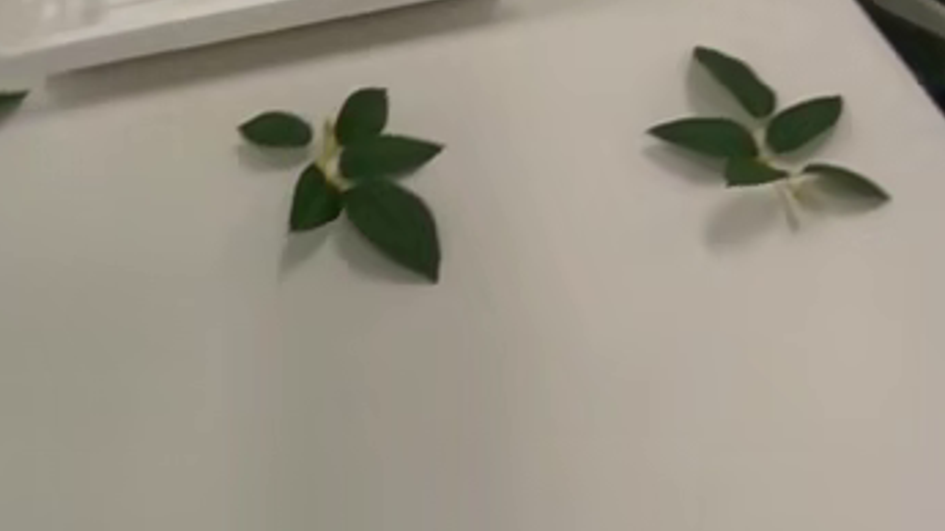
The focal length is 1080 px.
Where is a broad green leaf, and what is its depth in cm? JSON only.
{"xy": [395, 220], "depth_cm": 57.2}
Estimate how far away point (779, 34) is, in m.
0.641
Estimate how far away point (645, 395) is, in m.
0.493
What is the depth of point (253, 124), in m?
0.626
